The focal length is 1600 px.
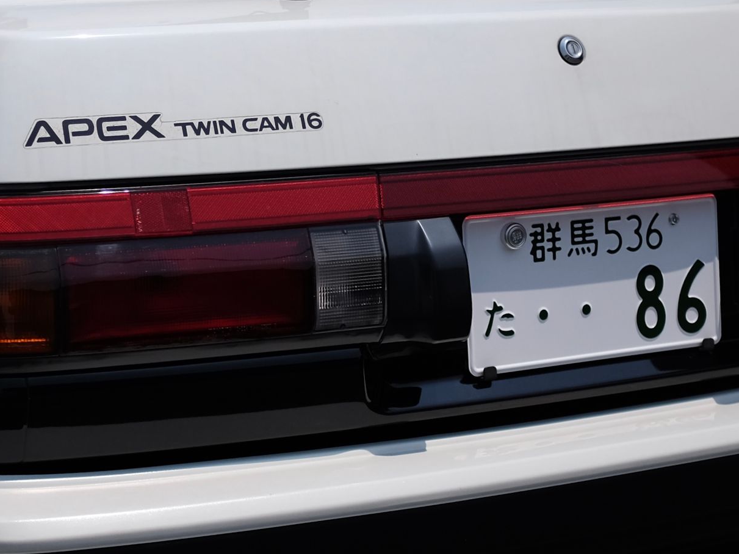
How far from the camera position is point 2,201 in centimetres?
176

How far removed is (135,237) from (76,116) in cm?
15

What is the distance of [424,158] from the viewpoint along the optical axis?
1.94 meters

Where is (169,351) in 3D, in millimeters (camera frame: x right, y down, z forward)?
(-228, 86, 1822)

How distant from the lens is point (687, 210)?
6.98ft

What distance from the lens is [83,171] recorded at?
1.78 m

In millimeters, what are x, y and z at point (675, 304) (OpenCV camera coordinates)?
(395, 35, 2134)

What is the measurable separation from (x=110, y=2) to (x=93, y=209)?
0.35 metres

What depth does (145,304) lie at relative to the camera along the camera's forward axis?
5.90 ft

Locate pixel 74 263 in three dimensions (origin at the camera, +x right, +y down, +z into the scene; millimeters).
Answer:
(-328, -14, 1768)

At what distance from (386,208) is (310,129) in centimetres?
13

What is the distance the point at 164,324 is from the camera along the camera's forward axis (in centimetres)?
181

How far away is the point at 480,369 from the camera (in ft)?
6.57

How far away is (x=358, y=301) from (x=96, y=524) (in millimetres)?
400

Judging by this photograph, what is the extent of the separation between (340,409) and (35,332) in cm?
38

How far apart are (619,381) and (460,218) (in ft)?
1.05

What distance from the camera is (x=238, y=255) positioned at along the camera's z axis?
1.83 meters

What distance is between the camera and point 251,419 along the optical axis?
1875 millimetres
